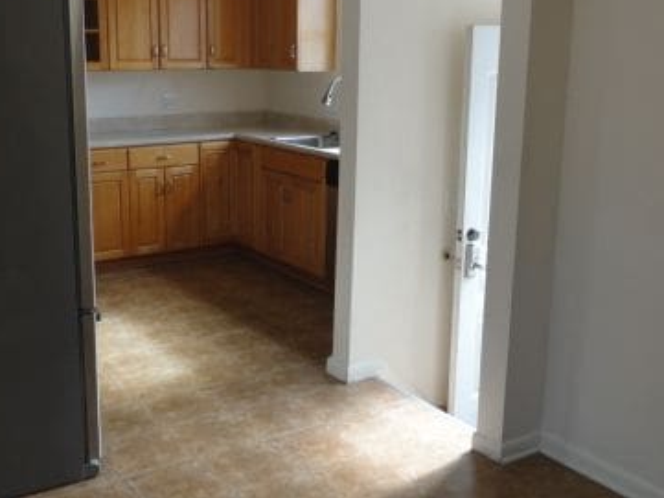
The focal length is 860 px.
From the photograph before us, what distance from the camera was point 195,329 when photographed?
4.74 m

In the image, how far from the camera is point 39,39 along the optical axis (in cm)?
268

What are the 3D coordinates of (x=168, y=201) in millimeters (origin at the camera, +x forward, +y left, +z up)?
(5882, 1134, 332)

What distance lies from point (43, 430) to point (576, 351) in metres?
1.96

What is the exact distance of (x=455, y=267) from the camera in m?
3.98

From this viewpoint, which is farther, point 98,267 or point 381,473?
point 98,267

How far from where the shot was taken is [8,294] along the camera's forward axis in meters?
2.80

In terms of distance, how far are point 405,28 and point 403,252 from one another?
1.02m

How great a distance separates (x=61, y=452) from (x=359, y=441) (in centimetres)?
116

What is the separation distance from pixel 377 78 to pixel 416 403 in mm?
1448

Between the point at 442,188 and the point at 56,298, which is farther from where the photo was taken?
the point at 442,188

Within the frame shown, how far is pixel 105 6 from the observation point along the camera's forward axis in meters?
5.64

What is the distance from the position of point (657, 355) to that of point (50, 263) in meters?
2.08

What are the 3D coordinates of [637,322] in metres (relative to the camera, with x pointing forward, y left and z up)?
(3.02, -1.06, -0.25)

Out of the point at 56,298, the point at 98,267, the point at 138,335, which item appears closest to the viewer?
the point at 56,298

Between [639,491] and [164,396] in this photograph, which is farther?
[164,396]

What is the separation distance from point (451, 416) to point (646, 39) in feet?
6.07

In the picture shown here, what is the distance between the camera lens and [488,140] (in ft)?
12.6

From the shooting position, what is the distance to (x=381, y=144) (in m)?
3.81

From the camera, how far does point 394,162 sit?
387cm

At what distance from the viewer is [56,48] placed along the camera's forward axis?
8.90 feet

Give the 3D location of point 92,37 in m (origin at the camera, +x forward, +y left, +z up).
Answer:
(5.70, 1.61, 1.43)

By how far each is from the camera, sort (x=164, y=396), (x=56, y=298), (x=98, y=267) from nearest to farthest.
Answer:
1. (x=56, y=298)
2. (x=164, y=396)
3. (x=98, y=267)
